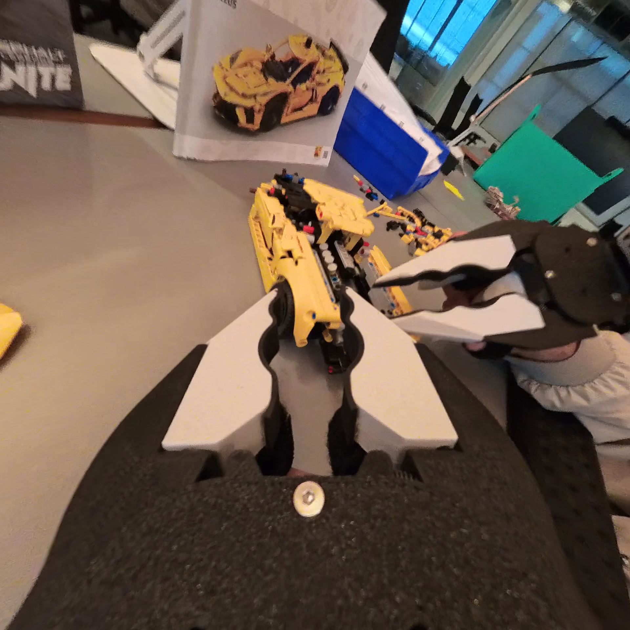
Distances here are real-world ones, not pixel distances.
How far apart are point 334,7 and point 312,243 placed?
26.9 centimetres

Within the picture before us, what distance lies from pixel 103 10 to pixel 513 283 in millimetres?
2368

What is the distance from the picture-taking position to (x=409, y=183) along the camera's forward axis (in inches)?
18.78

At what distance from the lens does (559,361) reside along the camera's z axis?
0.822 feet

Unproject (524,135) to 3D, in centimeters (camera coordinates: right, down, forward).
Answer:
(86.4, -73.9, 109.0)

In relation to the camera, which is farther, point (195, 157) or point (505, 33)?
point (505, 33)

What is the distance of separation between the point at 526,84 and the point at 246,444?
25.203ft

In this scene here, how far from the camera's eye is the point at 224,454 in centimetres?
6.3

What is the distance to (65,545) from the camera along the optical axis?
0.05m

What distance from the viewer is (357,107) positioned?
463mm

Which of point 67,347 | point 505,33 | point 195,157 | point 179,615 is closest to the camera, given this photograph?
point 179,615

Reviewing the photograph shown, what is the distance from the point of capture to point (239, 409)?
7.1cm

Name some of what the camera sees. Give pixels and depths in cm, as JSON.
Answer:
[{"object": "grey table", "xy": [102, 255], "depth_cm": 17.9}, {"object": "blue bin", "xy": [382, 150], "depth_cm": 47.5}, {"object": "instruction booklet", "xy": [272, 85], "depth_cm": 28.7}, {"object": "half-built yellow brick car", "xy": [306, 259], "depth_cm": 20.0}]

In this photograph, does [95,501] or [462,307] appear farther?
[462,307]

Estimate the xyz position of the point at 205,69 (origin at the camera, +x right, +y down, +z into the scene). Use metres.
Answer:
(-0.095, -0.214, 0.231)

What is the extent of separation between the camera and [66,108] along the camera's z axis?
24.0 cm

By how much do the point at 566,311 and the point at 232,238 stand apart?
26.2 centimetres

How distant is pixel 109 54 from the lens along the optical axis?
1.053 feet
